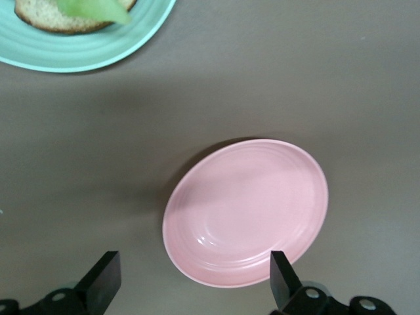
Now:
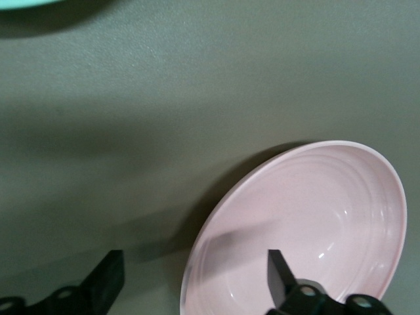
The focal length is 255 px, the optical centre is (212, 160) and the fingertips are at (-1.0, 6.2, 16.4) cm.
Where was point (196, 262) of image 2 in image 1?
[177, 195]
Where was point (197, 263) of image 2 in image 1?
[177, 195]
